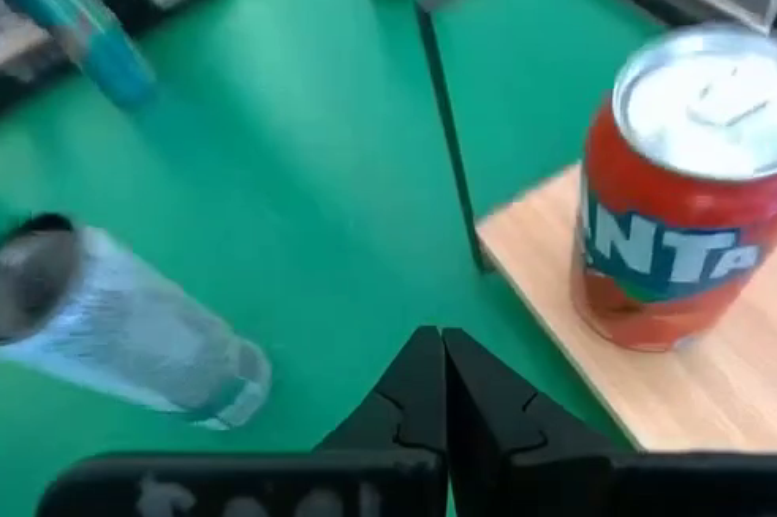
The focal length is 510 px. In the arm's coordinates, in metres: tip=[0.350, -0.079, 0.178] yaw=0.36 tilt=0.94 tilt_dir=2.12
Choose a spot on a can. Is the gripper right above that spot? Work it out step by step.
Can: at (711, 149)
Going straight down, the gripper lands at: (506, 484)
Gap right in the picture ≈ 0.070 m
Gap up in the picture ≈ 0.054 m
Picture right, in the arm's axes = (cos(yaw), sin(yaw)) = (cos(0.36), sin(0.36)) = (0.936, 0.352)
Picture up, in the arm's axes = (-sin(yaw), cos(yaw)) = (-0.352, 0.936)
Move = gap right × picture right + gap up × picture up = 0.070 × (0.936, 0.352) + 0.054 × (-0.352, 0.936) = (0.047, 0.075) m
New position = tip + move = (0.350, -0.079) + (0.047, 0.075) = (0.397, -0.004) m
Distance to move = √(0.047² + 0.075²) = 0.089 m
Lined up (within 0.02 m)? 0.089 ≥ 0.02, so no
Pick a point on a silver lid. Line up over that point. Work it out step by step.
Silver lid: at (725, 103)
Going straight down, the gripper lands at: (506, 484)
Gap right in the picture ≈ 0.080 m
Gap up in the picture ≈ 0.069 m
Picture right, in the arm's axes = (cos(yaw), sin(yaw)) = (cos(0.36), sin(0.36)) = (0.936, 0.352)
Picture up, in the arm's axes = (-sin(yaw), cos(yaw)) = (-0.352, 0.936)
Move = gap right × picture right + gap up × picture up = 0.080 × (0.936, 0.352) + 0.069 × (-0.352, 0.936) = (0.051, 0.093) m
New position = tip + move = (0.350, -0.079) + (0.051, 0.093) = (0.401, 0.014) m
Distance to move = √(0.051² + 0.093²) = 0.106 m
Lined up before moving (within 0.02 m)? 0.106 ≥ 0.02, so no
